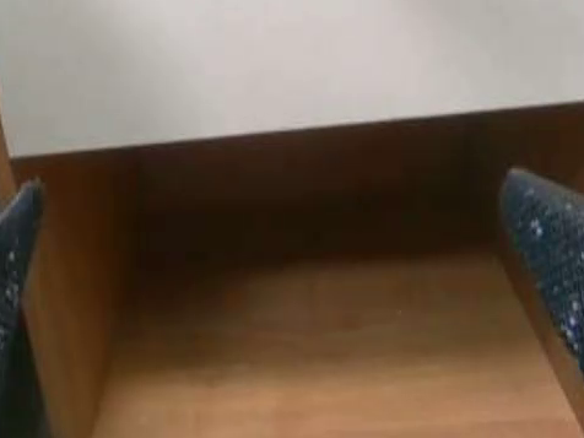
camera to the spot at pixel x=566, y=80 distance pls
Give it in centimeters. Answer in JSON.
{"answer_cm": 34.9}
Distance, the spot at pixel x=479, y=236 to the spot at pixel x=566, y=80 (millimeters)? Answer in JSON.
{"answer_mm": 295}
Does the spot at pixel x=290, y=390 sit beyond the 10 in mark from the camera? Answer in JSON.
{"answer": true}
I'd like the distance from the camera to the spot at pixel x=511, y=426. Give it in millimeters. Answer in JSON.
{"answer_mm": 478}
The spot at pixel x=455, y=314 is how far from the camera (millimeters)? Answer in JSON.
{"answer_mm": 564}
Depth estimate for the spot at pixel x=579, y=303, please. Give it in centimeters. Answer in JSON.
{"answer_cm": 11.0}
